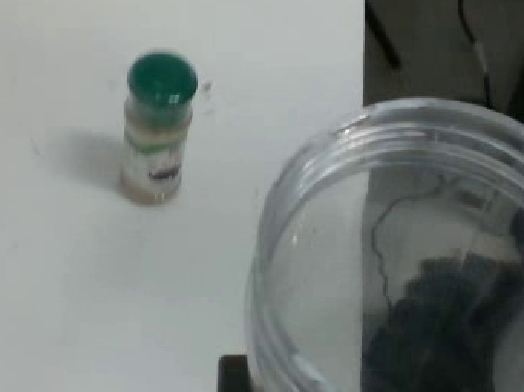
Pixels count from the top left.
Query: Before I do anything, I need to know how wide the small green-capped spice bottle is.
Result: roughly 3.4 centimetres
Query: So how far away from us is the small green-capped spice bottle in this picture?
Result: roughly 48.7 centimetres
